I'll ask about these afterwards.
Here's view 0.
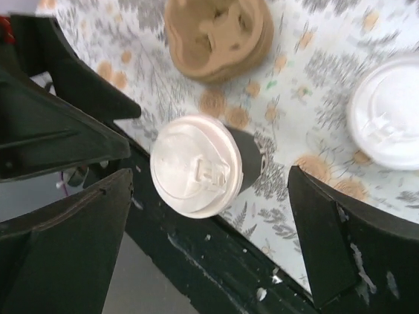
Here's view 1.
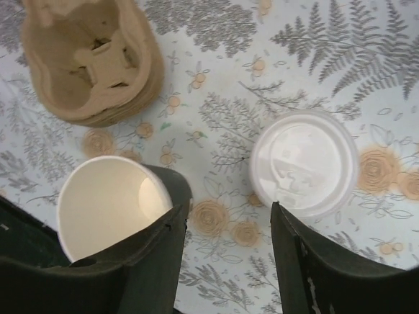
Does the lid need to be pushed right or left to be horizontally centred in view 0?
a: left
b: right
a
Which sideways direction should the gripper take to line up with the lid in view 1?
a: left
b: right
b
